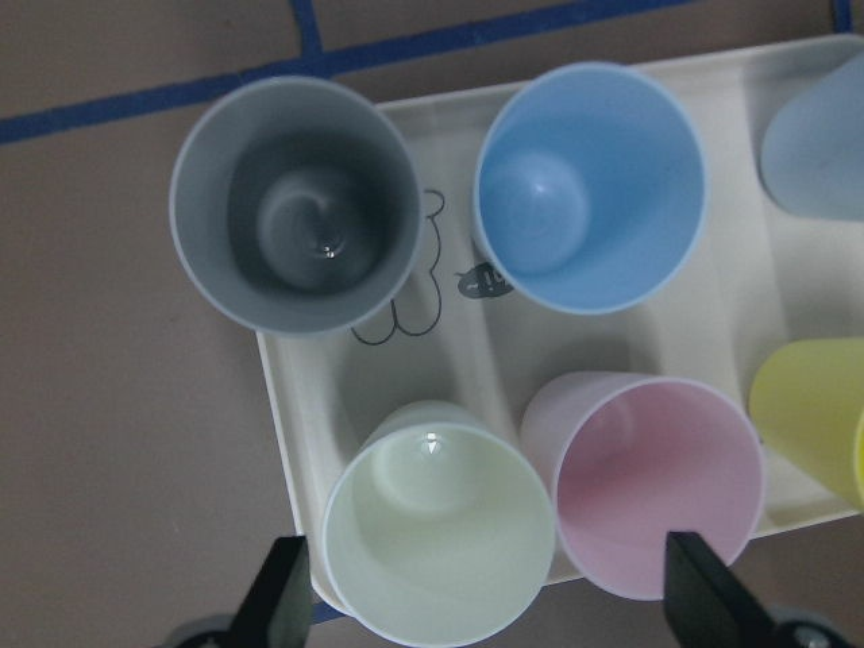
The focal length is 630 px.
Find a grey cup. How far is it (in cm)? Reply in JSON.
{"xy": [294, 192], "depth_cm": 26.3}
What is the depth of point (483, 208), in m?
0.269
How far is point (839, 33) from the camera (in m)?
0.288
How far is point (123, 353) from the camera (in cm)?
26.7
